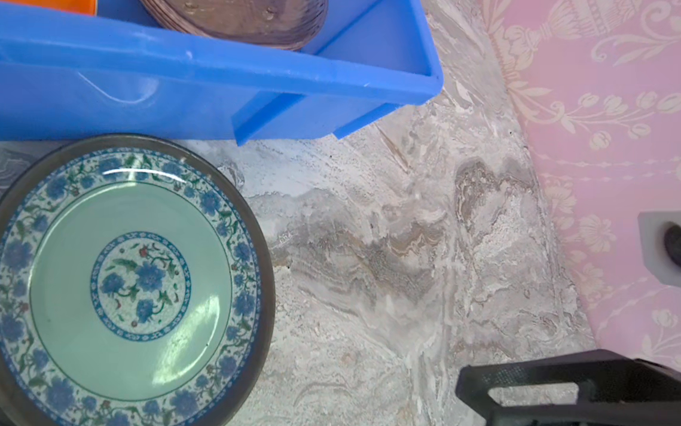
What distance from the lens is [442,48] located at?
1.759 feet

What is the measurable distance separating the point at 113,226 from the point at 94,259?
0.02m

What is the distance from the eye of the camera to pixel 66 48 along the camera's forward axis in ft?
0.34

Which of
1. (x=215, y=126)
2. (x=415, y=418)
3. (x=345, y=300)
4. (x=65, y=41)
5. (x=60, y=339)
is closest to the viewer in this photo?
(x=65, y=41)

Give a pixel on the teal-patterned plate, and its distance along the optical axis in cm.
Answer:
(122, 295), 18.6 cm

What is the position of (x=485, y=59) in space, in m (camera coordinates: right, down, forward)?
(0.190, -0.198, 0.626)

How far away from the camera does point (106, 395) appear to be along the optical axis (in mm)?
168

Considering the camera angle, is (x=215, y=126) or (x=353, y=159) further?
(x=353, y=159)

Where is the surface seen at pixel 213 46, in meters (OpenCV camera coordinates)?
(-0.048, -0.058, 0.146)

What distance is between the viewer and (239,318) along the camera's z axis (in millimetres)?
227

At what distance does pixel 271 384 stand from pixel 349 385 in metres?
0.07

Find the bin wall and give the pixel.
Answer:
[51,72]

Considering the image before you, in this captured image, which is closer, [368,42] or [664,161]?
[368,42]

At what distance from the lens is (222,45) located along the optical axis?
149 millimetres

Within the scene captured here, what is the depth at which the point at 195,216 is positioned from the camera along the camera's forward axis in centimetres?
22.5

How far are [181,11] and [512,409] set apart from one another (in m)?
0.26

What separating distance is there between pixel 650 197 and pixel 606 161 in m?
0.07

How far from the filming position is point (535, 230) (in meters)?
0.59

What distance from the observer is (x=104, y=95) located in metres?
0.15
